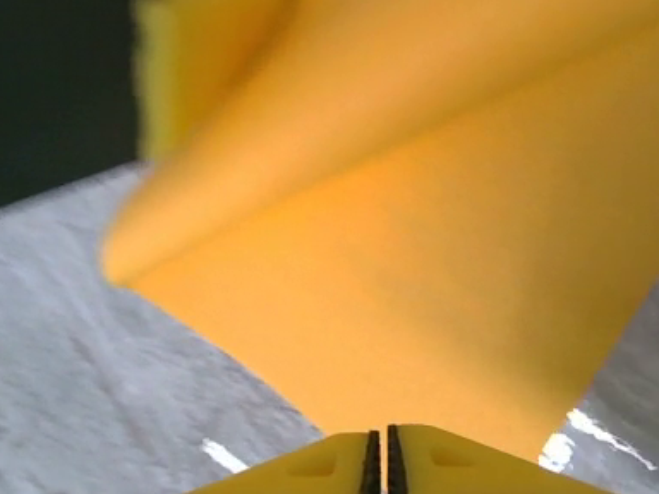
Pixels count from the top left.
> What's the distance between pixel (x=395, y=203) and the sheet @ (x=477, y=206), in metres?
0.016 metres
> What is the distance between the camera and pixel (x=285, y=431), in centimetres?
14.8 centimetres
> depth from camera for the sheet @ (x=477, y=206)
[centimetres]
11.0 centimetres
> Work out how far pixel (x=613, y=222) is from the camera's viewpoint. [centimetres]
9.7 centimetres
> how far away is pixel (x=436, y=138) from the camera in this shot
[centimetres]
11.3 centimetres
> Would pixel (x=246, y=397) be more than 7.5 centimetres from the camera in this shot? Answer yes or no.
yes
